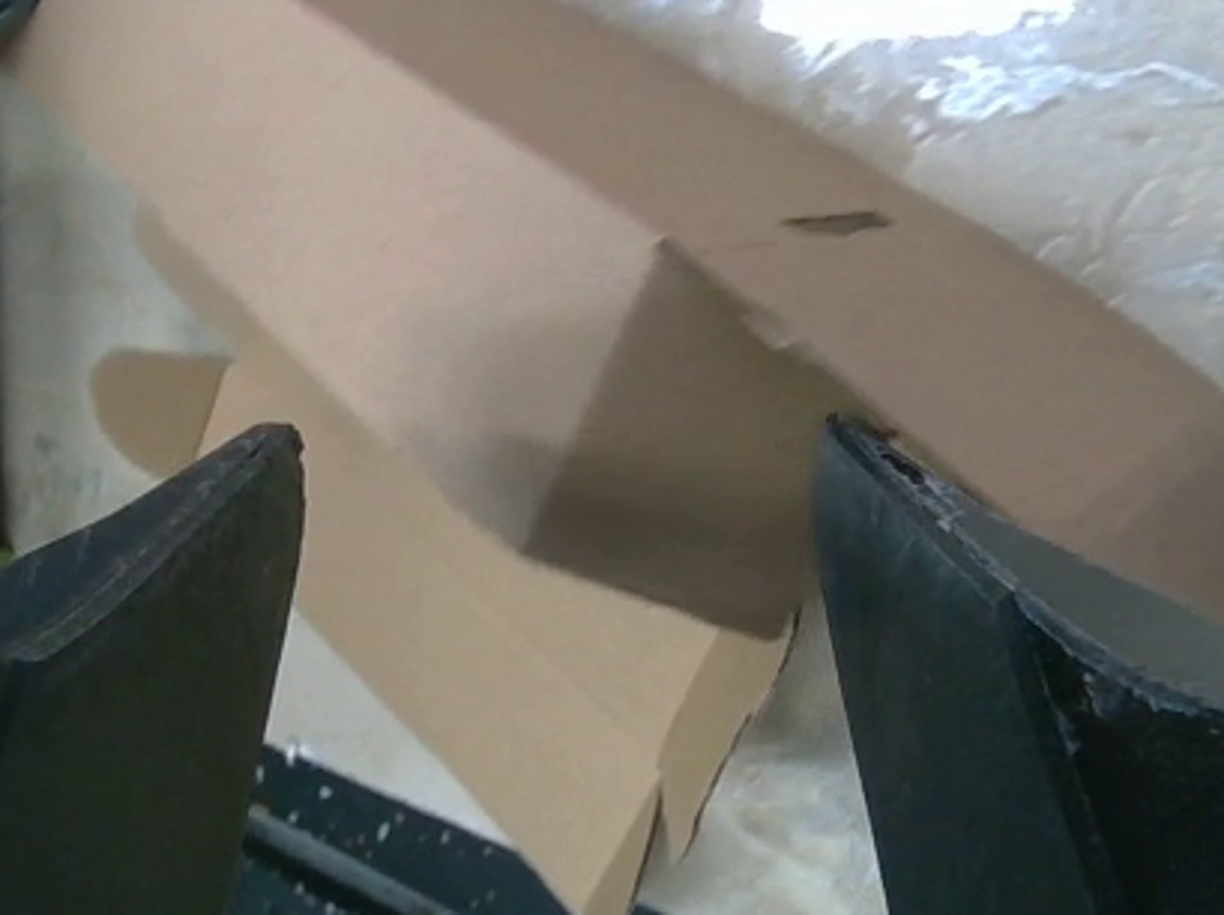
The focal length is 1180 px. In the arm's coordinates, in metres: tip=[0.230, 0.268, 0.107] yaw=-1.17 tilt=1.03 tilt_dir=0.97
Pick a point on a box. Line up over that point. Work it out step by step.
Box: at (561, 297)
Going straight down, the gripper lands at: (571, 445)
Error right in the picture ≈ -0.003 m
Error up in the picture ≈ 0.020 m
Picture right, in the arm's axes = (cos(yaw), sin(yaw)) = (cos(-1.17), sin(-1.17)) = (0.390, -0.921)
Picture up, in the arm's axes = (-sin(yaw), cos(yaw)) = (0.921, 0.390)
Move = error right * picture right + error up * picture up = -0.003 * (0.390, -0.921) + 0.020 * (0.921, 0.390) = (0.017, 0.011) m
New position = tip + move = (0.230, 0.268) + (0.017, 0.011) = (0.247, 0.279) m
Distance to move = sqrt(0.017^2 + 0.011^2) = 0.02025 m
Lined up before the move (within 0.02 m)? 0.02025 >= 0.02, so no
